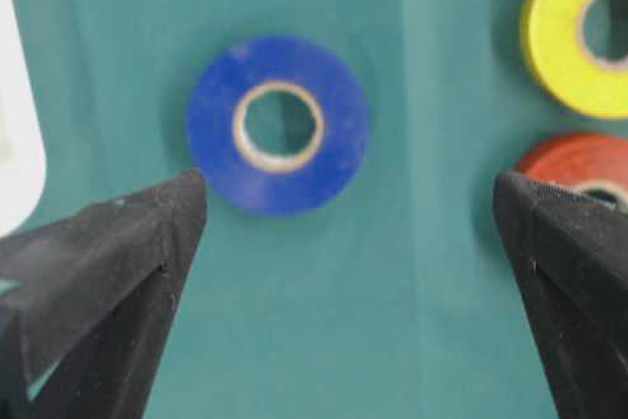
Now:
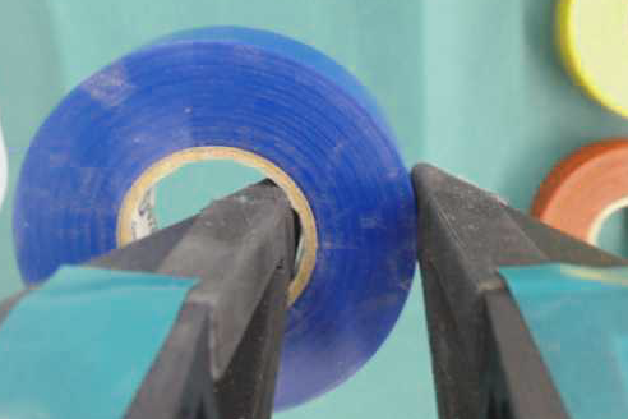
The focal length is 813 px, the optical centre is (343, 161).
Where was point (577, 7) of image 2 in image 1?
[536, 21]
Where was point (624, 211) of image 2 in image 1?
[584, 196]
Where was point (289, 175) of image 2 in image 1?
moved
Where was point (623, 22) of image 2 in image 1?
[576, 33]
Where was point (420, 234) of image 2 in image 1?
moved
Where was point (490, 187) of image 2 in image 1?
[467, 178]
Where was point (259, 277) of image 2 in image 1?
on the gripper
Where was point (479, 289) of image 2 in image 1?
on the gripper
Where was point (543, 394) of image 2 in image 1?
on the gripper
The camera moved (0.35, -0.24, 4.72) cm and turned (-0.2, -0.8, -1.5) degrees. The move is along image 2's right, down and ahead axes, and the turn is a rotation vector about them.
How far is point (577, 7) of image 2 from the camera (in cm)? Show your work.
Same point in image 1: (536, 21)
Lens distortion: small
Corrected for the turn = (536, 21) rotated by (0.2, 0.8, 1.5) degrees = (552, 23)
Disparity in x = 552 - 577 = -25 px
Pixels from centre = 552 - 343 = 209 px
Depth = (focal length * move right - pixels from centre * move ahead) / disparity = (813 * 0.35 - 209 * 4.72) / (-25) = (284.55 - 986.48) / (-25) = -701.93 / (-25) = 28.1 cm
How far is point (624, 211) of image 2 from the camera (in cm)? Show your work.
Same point in image 1: (584, 196)
Lens distortion: small
Corrected for the turn = (584, 196) rotated by (0.2, 0.8, 1.5) degrees = (595, 200)
Disparity in x = 595 - 624 = -29 px
Pixels from centre = 595 - 343 = 252 px
Depth = (focal length * move right - pixels from centre * move ahead) / disparity = (813 * 0.35 - 252 * 4.72) / (-29) = (284.55 - 1189.44) / (-29) = -904.89 / (-29) = 31.2 cm
